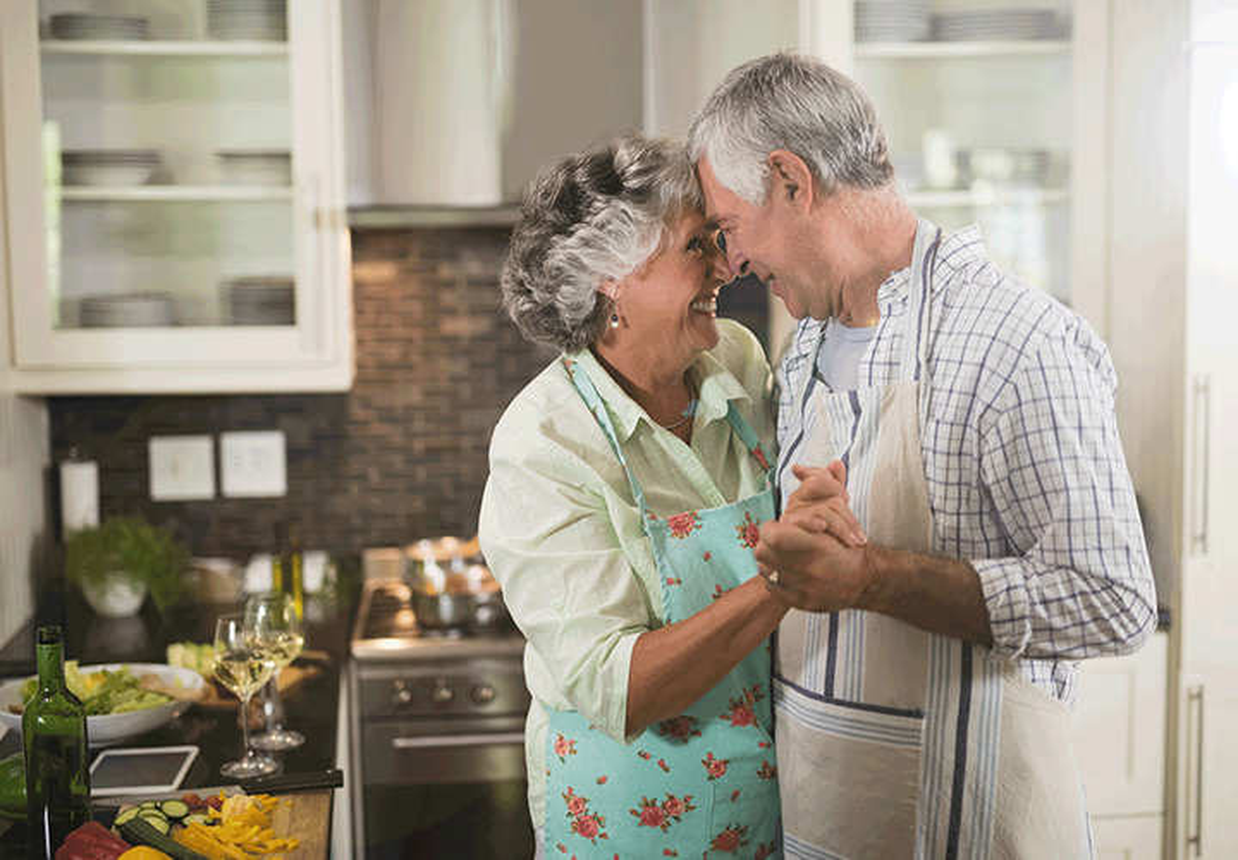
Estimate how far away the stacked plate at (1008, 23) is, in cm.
284.6
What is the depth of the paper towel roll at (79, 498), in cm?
303.5
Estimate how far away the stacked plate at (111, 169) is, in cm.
280.9
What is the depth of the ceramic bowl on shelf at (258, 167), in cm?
283.4
